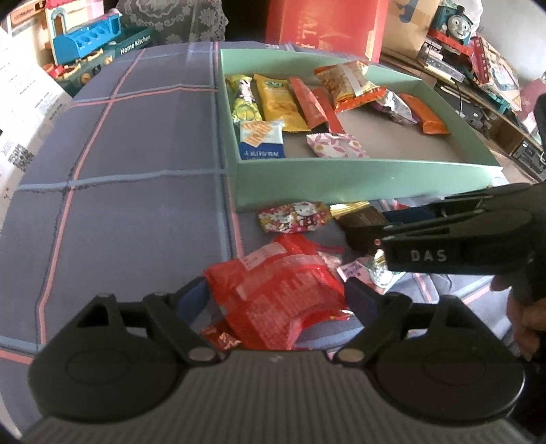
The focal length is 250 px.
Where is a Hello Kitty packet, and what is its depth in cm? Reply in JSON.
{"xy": [293, 217], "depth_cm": 19.8}
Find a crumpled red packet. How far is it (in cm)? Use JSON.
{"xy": [280, 290], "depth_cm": 14.0}
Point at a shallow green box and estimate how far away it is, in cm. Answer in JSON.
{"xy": [341, 184], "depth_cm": 20.9}
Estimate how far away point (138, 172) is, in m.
0.216
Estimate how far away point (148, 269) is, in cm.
16.8
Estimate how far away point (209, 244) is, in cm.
18.9
